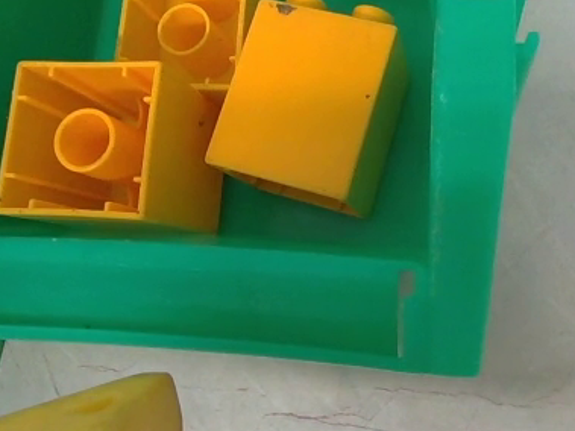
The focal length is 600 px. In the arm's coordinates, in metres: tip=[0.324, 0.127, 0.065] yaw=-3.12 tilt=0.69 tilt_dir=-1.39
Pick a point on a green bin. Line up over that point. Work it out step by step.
Green bin: at (458, 117)
Going straight down, the gripper lands at: (400, 387)
Gap right in the picture ≈ 0.013 m
Gap up in the picture ≈ 0.041 m
Picture right, in the arm's axes = (cos(yaw), sin(yaw)) = (cos(-3.12), sin(-3.12)) = (-1.000, -0.022)
Picture up, in the arm's axes = (-sin(yaw), cos(yaw)) = (0.022, -1.000)
Move = gap right · picture right + gap up · picture up = 0.013 · (-1.000, -0.022) + 0.041 · (0.022, -1.000) = (-0.012, -0.041) m
Target = tip + move = (0.324, 0.127) + (-0.012, -0.041) = (0.312, 0.086) m
Distance to move = √((-0.012)² + (-0.041)²) = 0.043 m
Lined up before the move (within 0.02 m)? 0.043 ≥ 0.02, so no
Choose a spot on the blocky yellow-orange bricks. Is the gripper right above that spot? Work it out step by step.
Blocky yellow-orange bricks: at (307, 102)
Going straight down, the gripper lands at: (400, 387)
Gap right in the picture ≈ -0.018 m
Gap up in the picture ≈ 0.056 m
Picture right, in the arm's axes = (cos(yaw), sin(yaw)) = (cos(-3.12), sin(-3.12)) = (-1.000, -0.022)
Picture up, in the arm's axes = (-sin(yaw), cos(yaw)) = (0.022, -1.000)
Move = gap right · picture right + gap up · picture up = -0.018 · (-1.000, -0.022) + 0.056 · (0.022, -1.000) = (0.019, -0.056) m
Target = tip + move = (0.324, 0.127) + (0.019, -0.056) = (0.343, 0.071) m
Distance to move = √(0.019² + (-0.056)²) = 0.059 m
Lined up (within 0.02 m)? 0.059 ≥ 0.02, so no
